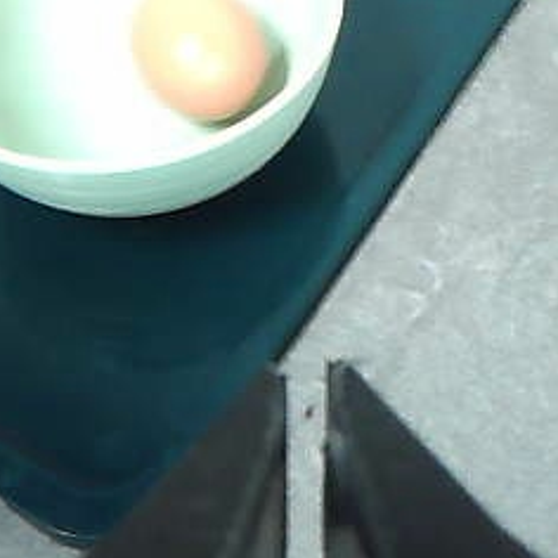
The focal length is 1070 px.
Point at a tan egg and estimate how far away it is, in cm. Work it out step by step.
Position in the image: (204, 50)
Endpoints: (156, 95), (246, 4)
Span in pixels = sqrt((246 - 156)**2 + (95 - 4)**2) = 128 px
True span ~ 4.2 cm
Distance = focal length * true span / span in pixels = 1070 * 4.2 / 128 = 35.1 cm
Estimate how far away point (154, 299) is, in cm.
32.4
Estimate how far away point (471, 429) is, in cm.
29.9
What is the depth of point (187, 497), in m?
0.092
